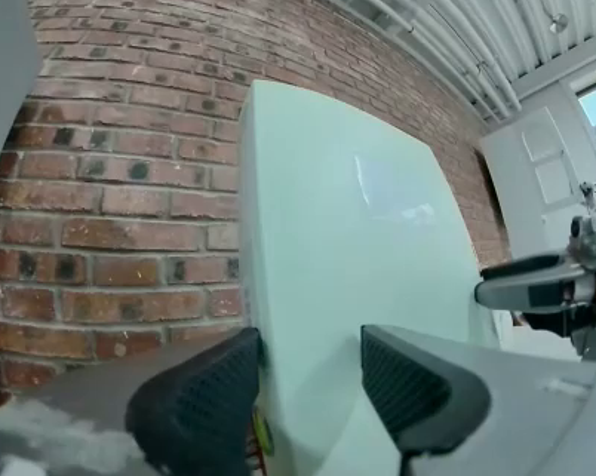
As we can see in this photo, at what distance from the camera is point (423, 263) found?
0.443ft

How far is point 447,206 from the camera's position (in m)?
0.170

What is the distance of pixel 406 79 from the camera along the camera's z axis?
3.185 feet

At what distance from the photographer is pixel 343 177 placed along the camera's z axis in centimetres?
12.8

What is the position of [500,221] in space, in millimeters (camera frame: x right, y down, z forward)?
(1418, -80, 1242)

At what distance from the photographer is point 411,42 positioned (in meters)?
1.054

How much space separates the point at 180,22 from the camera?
407mm

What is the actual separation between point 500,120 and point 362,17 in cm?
196.2

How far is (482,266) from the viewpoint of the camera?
92.6cm

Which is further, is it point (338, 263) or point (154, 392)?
point (338, 263)

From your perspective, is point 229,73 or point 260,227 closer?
point 260,227

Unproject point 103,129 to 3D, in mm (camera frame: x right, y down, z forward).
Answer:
(-366, -191, 310)

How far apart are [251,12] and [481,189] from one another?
1540 millimetres

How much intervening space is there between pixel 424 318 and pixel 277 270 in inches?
3.79

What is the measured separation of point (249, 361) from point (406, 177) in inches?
6.10

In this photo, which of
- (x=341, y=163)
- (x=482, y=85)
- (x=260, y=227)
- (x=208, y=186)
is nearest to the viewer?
(x=260, y=227)

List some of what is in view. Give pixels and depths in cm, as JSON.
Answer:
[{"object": "folder", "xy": [341, 246], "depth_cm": 11.5}]

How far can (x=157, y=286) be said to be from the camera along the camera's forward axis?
330 millimetres
